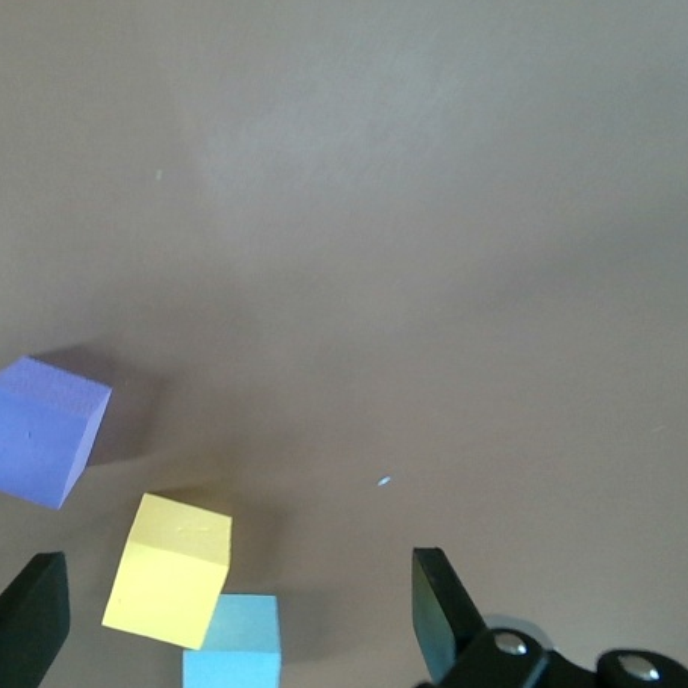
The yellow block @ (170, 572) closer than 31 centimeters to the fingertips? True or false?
True
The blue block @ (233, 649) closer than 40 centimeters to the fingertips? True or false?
True
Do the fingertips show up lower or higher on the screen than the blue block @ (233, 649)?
Higher
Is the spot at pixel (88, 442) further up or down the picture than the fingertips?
Up
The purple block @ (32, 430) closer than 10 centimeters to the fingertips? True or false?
False
